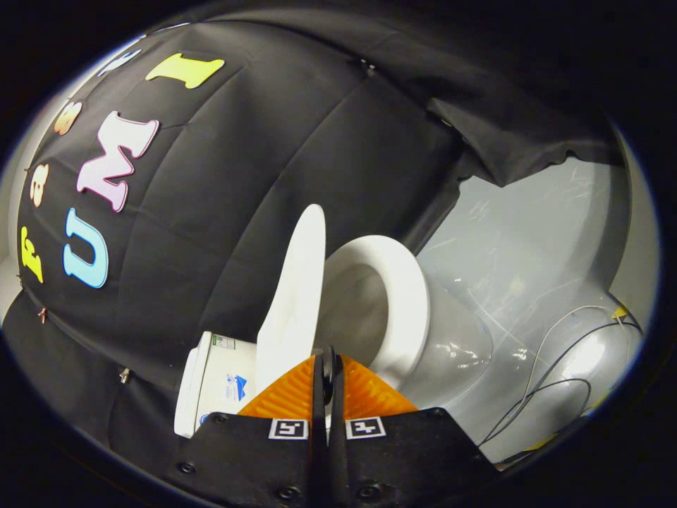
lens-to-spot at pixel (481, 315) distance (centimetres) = 52.1
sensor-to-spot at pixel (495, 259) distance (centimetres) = 56.8
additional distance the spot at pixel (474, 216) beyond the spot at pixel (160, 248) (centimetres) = 11.4
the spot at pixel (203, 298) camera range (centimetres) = 70.9
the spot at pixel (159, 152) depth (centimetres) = 47.7
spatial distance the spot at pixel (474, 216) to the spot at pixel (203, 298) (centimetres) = 102.2
